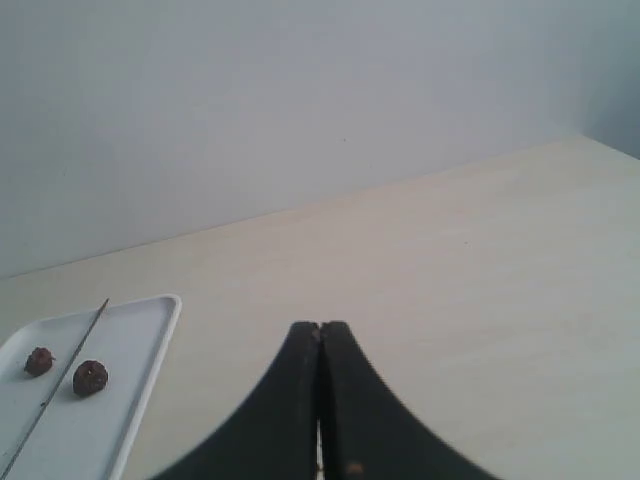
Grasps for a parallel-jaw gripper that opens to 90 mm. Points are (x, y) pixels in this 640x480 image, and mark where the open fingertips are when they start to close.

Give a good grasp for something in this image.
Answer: [[63, 403], [120, 369]]

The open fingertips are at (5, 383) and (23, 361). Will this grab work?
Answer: No

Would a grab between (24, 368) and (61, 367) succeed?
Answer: Yes

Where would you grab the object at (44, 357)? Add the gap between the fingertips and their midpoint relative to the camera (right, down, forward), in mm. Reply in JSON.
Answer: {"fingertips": [[26, 387], [56, 350]], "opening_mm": 48, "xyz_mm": [-263, 142, 475]}

